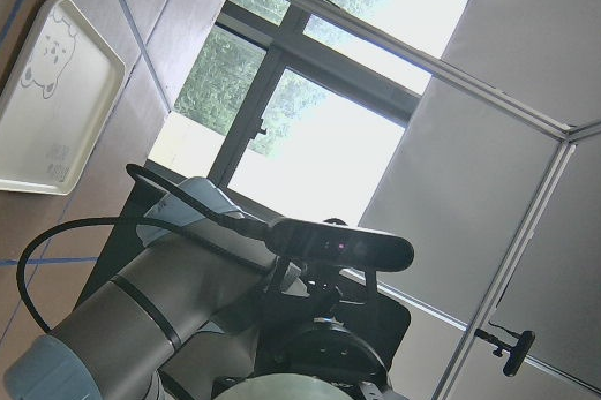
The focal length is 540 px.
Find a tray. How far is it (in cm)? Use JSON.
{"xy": [66, 80], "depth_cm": 67.1}
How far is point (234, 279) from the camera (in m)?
0.446
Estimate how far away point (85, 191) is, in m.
0.968
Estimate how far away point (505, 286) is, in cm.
131.6
